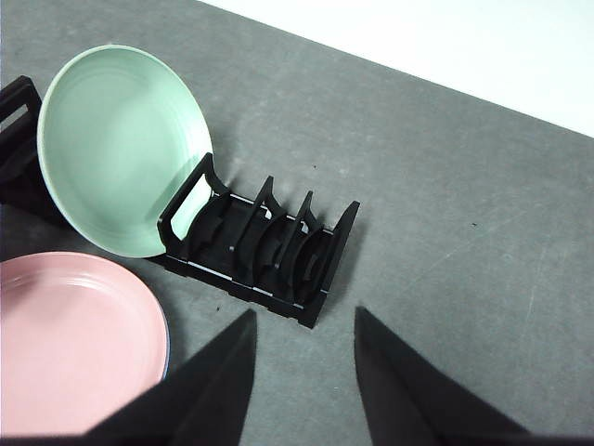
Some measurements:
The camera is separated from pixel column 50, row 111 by 13.2 in.
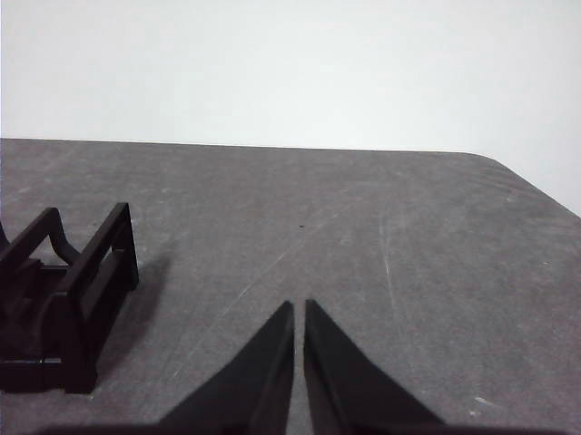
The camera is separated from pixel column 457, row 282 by 15.5 in.
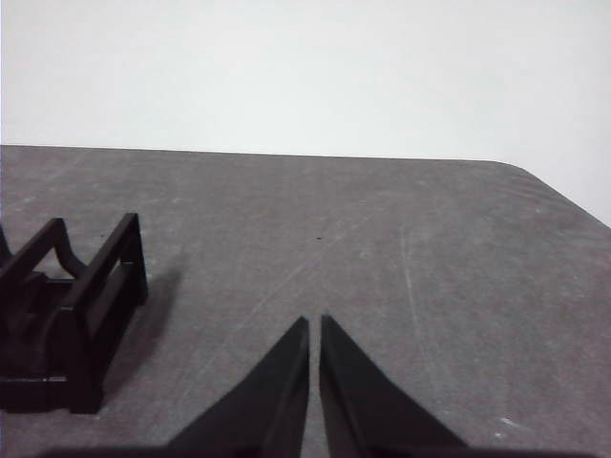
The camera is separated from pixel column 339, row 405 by 3.4 in.
